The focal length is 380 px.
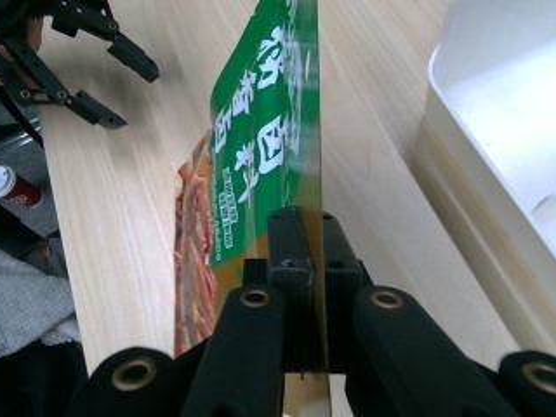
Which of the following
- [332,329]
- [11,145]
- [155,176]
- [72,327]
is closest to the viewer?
[332,329]

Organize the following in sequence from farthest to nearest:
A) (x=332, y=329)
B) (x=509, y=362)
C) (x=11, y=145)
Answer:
(x=11, y=145) > (x=332, y=329) > (x=509, y=362)

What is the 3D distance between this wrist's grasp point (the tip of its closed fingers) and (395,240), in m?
0.159

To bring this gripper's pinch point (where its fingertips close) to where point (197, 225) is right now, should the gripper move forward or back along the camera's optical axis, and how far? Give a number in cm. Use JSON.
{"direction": "forward", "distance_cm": 13.8}

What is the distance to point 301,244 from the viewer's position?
9.0 cm

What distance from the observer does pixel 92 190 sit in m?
0.311

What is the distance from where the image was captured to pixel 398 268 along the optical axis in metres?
0.247

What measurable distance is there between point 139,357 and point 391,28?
1.059 feet

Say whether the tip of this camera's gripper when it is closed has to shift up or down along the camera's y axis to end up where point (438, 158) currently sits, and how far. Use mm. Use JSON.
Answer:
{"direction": "up", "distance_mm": 41}

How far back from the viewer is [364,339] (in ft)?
0.211

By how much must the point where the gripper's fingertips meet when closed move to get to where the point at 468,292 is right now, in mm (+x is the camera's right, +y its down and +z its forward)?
(112, 45, 122)

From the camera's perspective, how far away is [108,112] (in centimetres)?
27.6

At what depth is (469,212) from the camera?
0.250 meters

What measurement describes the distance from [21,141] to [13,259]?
103.1cm

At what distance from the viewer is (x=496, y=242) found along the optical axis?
9.50 inches

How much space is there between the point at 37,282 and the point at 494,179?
0.388 m

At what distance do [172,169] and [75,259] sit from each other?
0.346 feet

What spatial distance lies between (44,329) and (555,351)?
375 millimetres

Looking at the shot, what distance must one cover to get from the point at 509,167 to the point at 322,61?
15.9 centimetres

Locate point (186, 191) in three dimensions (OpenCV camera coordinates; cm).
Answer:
(-6.9, -1.2, 28.2)

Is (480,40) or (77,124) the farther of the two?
(77,124)

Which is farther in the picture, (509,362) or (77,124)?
(77,124)

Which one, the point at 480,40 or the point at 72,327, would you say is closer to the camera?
the point at 480,40

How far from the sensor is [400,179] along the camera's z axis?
266 millimetres

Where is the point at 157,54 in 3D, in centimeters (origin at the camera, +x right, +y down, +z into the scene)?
(-11.3, -14.4, 34.8)

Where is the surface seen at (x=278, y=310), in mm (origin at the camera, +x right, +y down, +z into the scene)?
(0, 18, 67)

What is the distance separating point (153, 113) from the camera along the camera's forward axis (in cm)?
32.5
